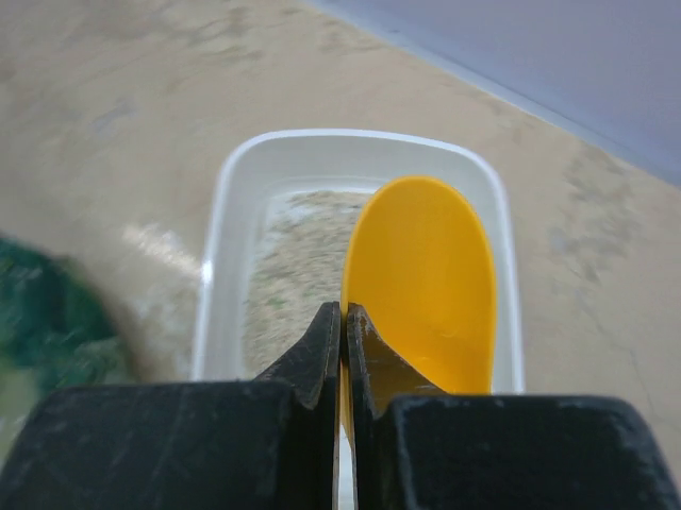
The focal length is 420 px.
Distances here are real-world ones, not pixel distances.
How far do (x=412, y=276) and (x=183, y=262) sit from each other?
32.8 centimetres

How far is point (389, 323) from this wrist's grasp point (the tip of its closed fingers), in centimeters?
3.2

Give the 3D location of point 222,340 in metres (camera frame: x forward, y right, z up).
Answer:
(0.394, -0.119, -0.075)

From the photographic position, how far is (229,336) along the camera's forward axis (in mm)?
412

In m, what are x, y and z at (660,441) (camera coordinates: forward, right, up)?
(0.436, 0.328, -0.190)

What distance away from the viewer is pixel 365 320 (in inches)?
4.78

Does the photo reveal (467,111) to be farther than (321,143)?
Yes

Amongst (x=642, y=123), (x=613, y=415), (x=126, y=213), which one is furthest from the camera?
(x=642, y=123)

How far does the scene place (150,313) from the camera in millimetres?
421

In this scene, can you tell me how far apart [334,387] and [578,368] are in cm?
45.5

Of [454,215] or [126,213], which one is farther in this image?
[126,213]

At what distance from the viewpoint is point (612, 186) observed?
514 millimetres

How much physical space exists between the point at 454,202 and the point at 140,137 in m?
0.422

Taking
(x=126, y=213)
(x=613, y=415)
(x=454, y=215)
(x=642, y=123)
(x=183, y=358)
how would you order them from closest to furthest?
(x=613, y=415), (x=454, y=215), (x=183, y=358), (x=126, y=213), (x=642, y=123)

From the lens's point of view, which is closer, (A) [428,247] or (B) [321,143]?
(A) [428,247]

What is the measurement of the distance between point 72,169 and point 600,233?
0.607 m

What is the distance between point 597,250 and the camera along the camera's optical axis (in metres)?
0.489

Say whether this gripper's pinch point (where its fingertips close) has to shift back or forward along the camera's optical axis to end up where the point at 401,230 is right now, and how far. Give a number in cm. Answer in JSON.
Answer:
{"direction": "forward", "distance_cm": 2.4}

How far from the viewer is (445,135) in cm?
50.9

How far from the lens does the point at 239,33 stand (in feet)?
1.702

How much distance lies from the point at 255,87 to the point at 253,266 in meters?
0.223

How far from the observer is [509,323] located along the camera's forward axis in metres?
0.373

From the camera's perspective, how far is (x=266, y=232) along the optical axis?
1.476ft

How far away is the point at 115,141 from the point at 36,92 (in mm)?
111

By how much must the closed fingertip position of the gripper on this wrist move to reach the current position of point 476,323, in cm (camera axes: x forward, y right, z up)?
(3.3, 5.7, -0.9)

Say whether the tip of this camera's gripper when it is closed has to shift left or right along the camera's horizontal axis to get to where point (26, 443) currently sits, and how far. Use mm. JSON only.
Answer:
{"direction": "left", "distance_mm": 24}

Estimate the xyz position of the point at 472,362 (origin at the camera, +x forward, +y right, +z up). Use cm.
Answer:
(18.2, 5.4, -4.4)
